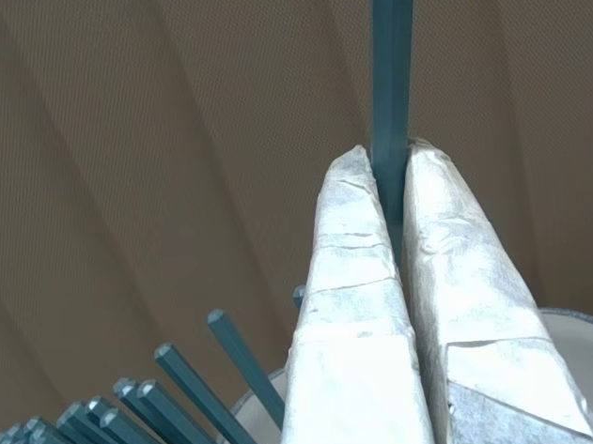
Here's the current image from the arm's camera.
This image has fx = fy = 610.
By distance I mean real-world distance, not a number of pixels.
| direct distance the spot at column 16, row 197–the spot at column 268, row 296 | 14 centimeters |
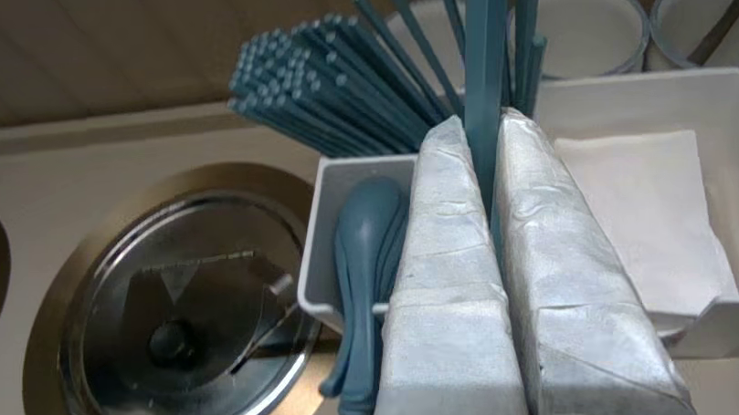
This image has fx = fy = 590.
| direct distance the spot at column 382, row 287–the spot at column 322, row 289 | 4 centimeters |
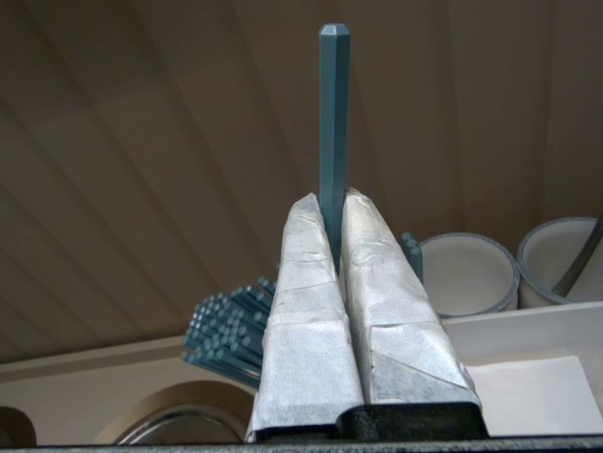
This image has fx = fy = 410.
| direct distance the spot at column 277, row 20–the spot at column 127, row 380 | 50 centimeters |
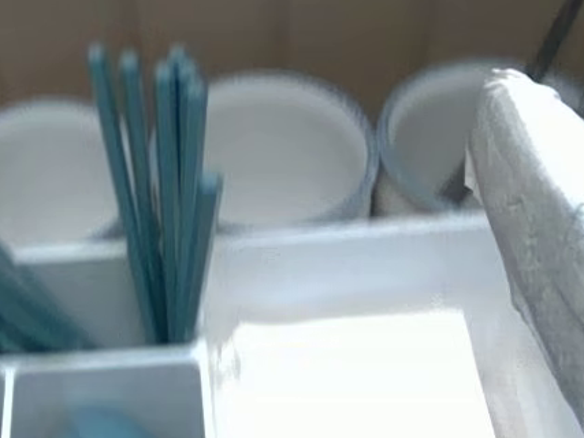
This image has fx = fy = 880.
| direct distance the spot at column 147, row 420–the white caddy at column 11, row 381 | 6 centimeters |
